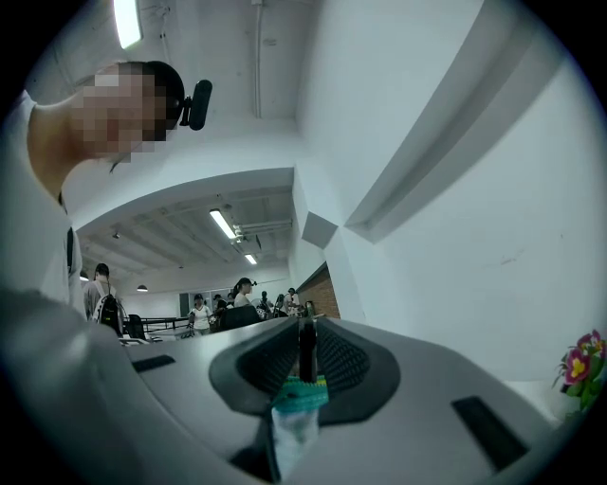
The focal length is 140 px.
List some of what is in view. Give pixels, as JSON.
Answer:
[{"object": "dark pen", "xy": [306, 350]}]

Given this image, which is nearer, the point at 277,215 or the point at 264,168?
the point at 264,168

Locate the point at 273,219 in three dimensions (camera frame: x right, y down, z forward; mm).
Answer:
(-800, -675, 3570)

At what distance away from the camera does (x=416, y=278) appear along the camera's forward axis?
1.762ft

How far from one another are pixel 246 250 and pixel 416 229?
4869 millimetres

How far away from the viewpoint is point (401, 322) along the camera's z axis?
0.630 metres

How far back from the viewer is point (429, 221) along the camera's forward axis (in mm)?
446

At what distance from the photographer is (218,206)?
8.401 feet

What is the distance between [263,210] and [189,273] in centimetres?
452.9

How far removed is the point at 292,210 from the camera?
297.2cm

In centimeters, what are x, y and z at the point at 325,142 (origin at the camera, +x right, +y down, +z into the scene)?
(13.9, -69.3, 83.5)

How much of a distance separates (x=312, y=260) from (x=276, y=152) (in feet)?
4.462

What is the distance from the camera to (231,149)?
1.153m

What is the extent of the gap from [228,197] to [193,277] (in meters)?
4.528

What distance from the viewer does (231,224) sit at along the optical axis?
338.0cm

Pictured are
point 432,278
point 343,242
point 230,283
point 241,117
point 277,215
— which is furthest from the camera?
point 230,283

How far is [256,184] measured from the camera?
1.217 metres

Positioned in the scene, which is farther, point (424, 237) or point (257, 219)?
point (257, 219)
